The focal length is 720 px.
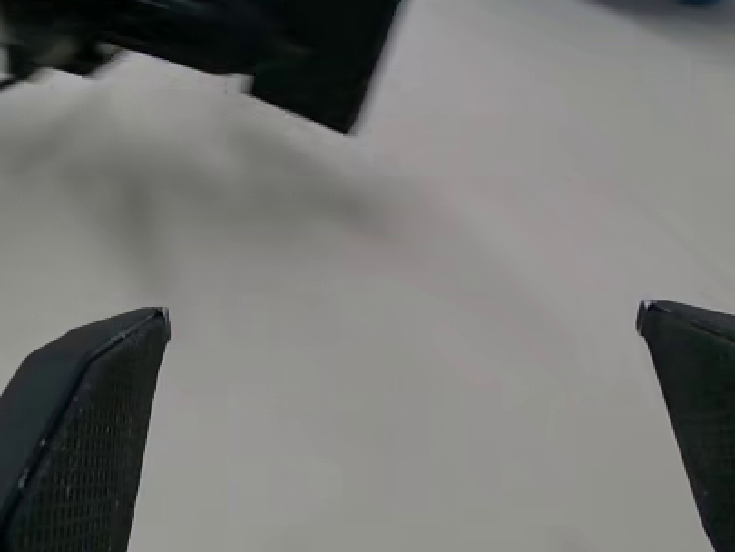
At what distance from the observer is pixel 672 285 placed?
289 millimetres

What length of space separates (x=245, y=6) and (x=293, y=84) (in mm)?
33

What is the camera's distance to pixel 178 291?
10.41 inches

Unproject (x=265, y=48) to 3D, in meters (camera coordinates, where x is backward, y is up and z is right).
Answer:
(-0.244, 0.079, -0.035)

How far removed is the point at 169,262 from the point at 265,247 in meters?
0.038

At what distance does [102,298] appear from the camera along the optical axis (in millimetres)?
259

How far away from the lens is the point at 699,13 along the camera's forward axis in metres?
0.475

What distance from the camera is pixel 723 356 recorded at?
0.085 metres

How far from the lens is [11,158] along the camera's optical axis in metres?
0.306

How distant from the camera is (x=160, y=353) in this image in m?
0.100

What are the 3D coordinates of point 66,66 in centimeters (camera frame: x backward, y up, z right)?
(-25.6, 7.7, -11.1)

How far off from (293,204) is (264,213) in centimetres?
1.3

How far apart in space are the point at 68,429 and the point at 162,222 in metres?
0.231

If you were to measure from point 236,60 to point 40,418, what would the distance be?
202 mm

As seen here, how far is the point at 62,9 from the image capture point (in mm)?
233

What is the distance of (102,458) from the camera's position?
0.076m

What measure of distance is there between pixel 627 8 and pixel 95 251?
38.4 centimetres

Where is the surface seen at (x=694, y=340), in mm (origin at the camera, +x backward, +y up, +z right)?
(-92, -8, 41)

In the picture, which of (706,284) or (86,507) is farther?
(706,284)
